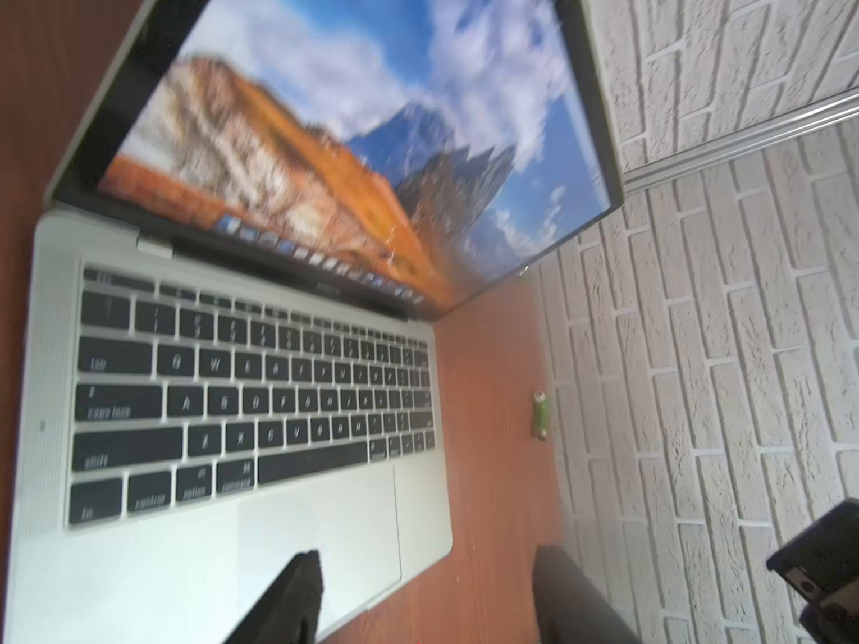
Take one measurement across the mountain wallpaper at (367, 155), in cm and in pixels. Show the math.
True span ≈ 24.5 cm
Edges: (117, 155), (591, 155)
Span in pixels = 591 − 117 = 474 px
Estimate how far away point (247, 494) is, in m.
0.210
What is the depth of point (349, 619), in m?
0.258
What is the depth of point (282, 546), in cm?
22.3
